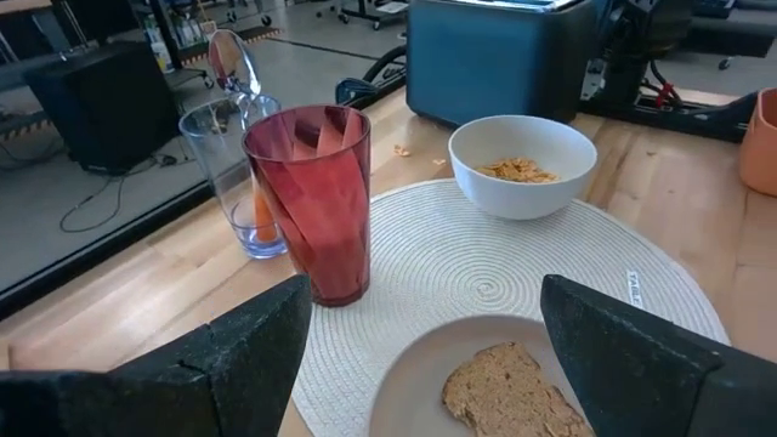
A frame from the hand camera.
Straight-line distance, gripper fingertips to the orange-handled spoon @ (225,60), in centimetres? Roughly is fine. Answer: Roughly 31 cm
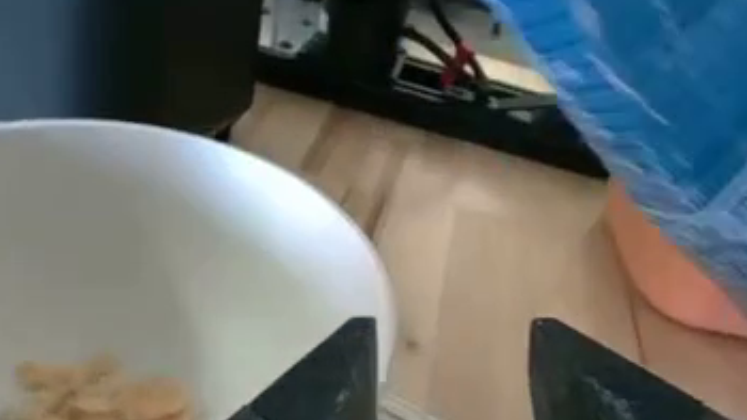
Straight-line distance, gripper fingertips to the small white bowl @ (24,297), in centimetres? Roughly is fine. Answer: Roughly 12 cm
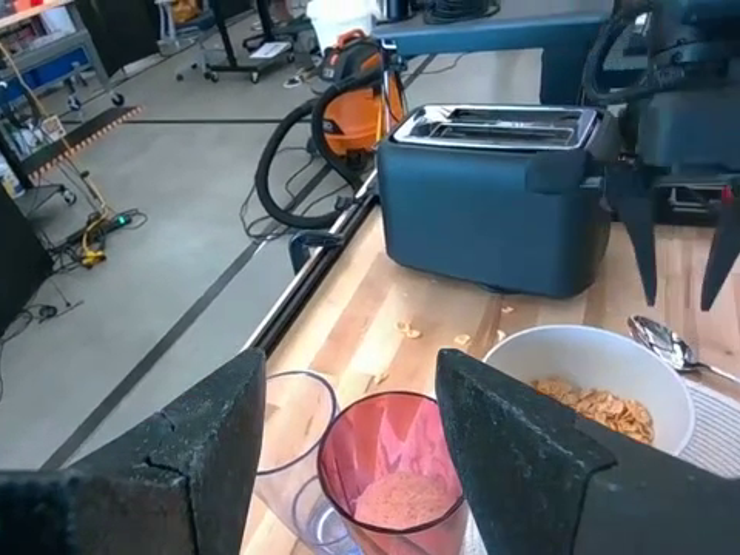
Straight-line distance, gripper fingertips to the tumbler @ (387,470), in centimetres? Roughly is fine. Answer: Roughly 27 cm
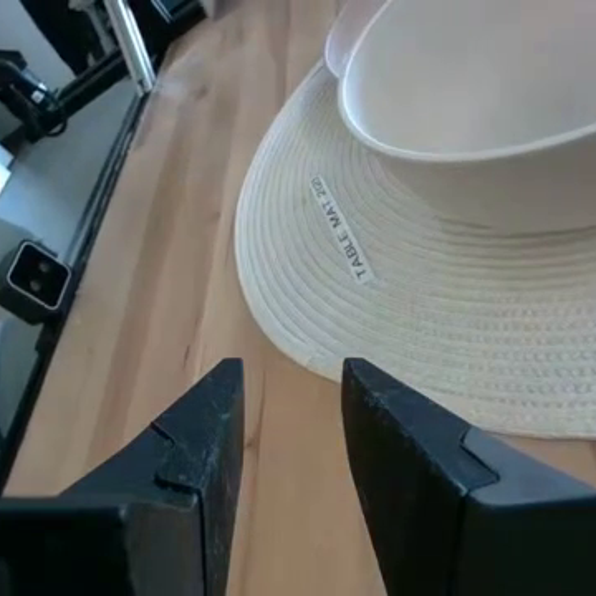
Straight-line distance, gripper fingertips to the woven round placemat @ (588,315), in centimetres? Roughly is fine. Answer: Roughly 12 cm
